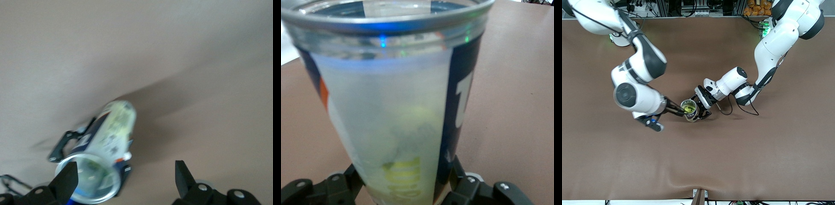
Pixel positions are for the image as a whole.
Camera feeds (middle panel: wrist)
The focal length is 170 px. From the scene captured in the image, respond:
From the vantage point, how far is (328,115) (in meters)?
0.29

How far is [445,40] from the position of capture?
0.254 ft

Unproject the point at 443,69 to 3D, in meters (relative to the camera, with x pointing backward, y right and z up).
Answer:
(-0.078, 0.011, 0.016)

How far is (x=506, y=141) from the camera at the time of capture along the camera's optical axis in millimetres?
265

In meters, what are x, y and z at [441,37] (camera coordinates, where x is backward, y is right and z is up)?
(-0.076, 0.010, 0.031)

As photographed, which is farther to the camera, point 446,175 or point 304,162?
point 304,162

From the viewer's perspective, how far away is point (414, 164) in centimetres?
8.2

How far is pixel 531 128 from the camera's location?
0.29 meters

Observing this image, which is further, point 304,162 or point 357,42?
point 304,162

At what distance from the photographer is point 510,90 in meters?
0.36

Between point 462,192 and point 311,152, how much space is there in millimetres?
236

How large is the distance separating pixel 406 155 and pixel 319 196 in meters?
0.07

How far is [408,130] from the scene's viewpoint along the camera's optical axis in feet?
0.23

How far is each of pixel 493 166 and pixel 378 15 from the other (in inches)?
9.25

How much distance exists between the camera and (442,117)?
0.09 meters

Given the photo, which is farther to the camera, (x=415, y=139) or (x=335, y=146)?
(x=335, y=146)

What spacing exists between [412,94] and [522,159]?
0.829 feet
